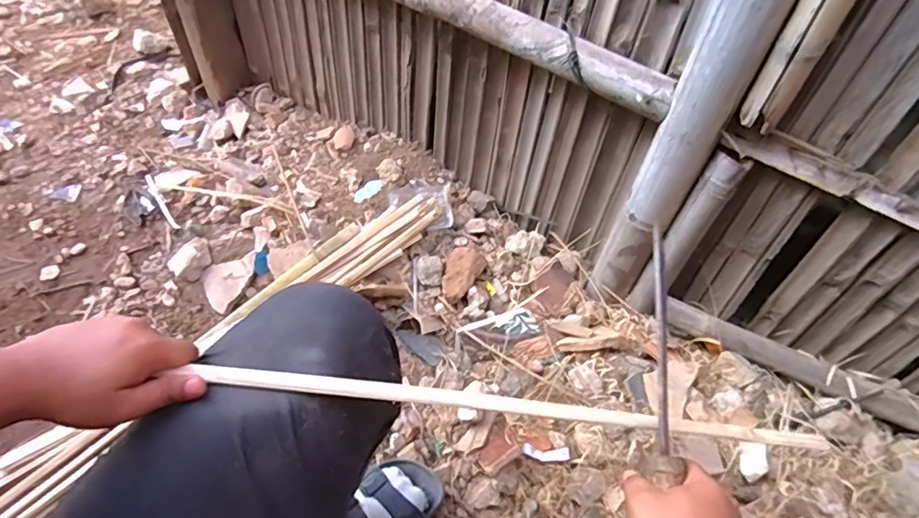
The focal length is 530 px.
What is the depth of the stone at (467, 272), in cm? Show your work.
Edge pixels: (478, 249), (443, 296)
Real span ≈ 10.4 cm
Apparent span = √((478 - 443)² + (296 - 249)²) = 59 px
Distance = focal length × real span / apparent span = 530 × 10.4 / 59 = 93.4 cm
